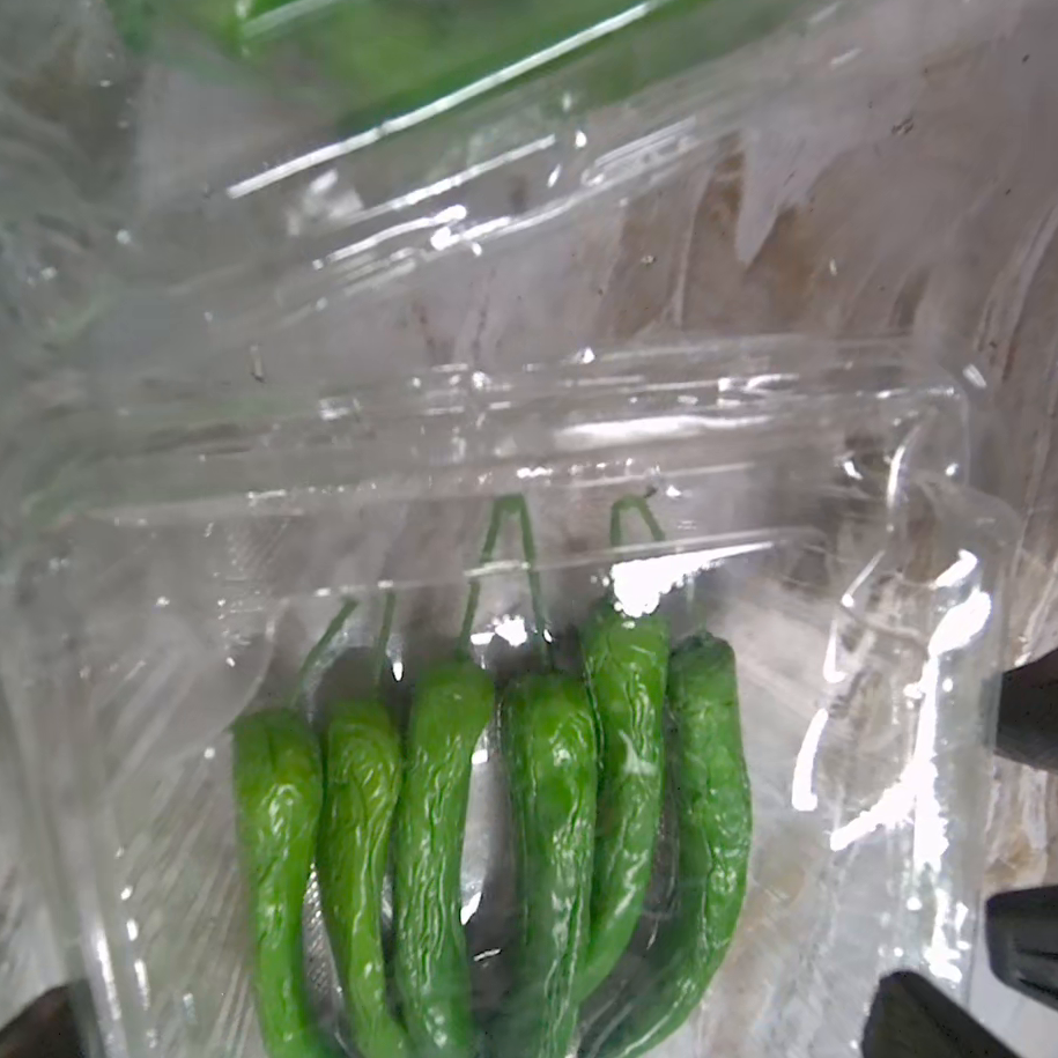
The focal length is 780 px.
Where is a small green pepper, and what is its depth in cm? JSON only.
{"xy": [653, 1004], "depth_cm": 16.8}
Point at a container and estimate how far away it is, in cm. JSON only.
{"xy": [183, 537], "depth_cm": 14.3}
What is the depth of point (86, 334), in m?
0.133
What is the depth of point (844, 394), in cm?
16.4
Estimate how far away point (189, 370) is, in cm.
13.7
